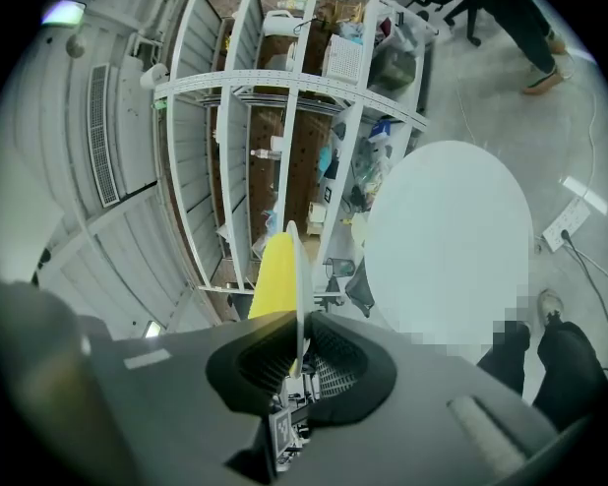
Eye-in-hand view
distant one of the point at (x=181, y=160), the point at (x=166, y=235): The point at (x=166, y=235)
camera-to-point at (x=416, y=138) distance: 2.8 ft
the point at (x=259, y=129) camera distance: 4.0 ft
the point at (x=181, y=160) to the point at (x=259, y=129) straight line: 2.6 ft
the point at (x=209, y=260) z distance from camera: 5.3 ft
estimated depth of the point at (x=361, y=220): 3.6 ft
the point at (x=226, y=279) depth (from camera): 8.0 ft
